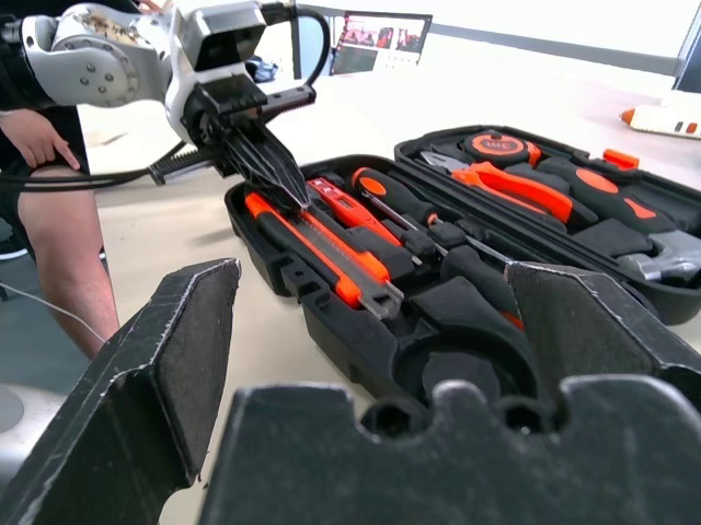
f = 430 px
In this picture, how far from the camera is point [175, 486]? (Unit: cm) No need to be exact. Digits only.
7
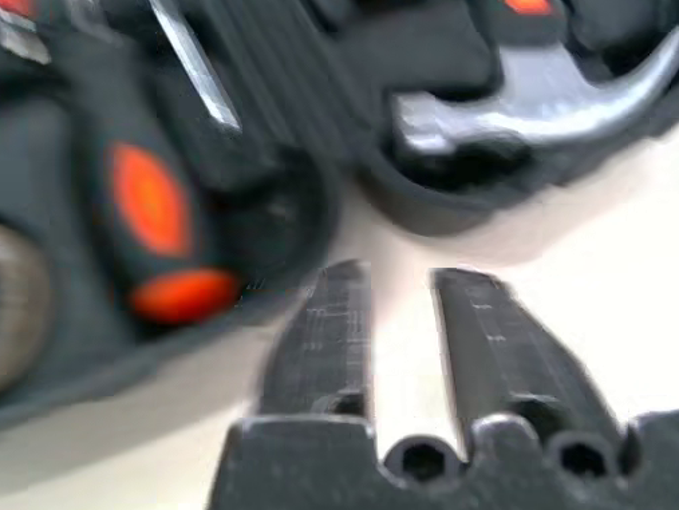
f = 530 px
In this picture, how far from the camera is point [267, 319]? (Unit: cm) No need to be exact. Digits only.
14
